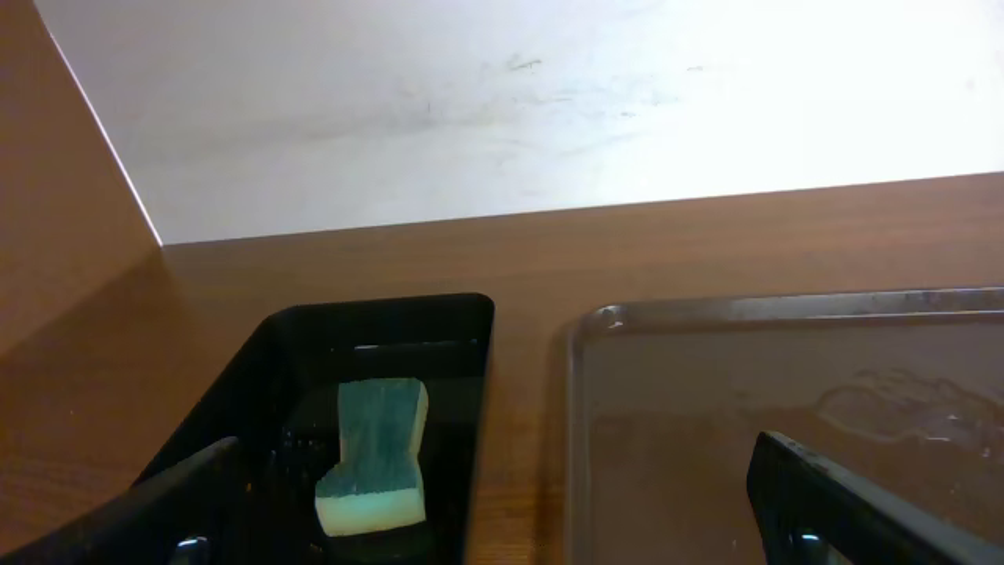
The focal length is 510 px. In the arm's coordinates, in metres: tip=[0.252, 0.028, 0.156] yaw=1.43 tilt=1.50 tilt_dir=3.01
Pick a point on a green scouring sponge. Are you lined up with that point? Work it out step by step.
Green scouring sponge: at (367, 493)
Spot straight below the gripper: below the picture
Gap right in the picture ≈ -0.083 m
Gap up in the picture ≈ 0.101 m
Picture right, in the arm's axes = (cos(yaw), sin(yaw)) = (cos(1.43), sin(1.43)) = (0.140, 0.990)
Picture up, in the arm's axes = (-sin(yaw), cos(yaw)) = (-0.990, 0.140)
Move = gap right * picture right + gap up * picture up = -0.083 * (0.140, 0.990) + 0.101 * (-0.990, 0.140) = (-0.112, -0.068) m
Target = tip + move = (0.252, 0.028) + (-0.112, -0.068) = (0.140, -0.040) m
Length of the move = sqrt((-0.112)^2 + (-0.068)^2) = 0.131 m
Lined up (within 0.02 m)? 0.131 >= 0.02, so no
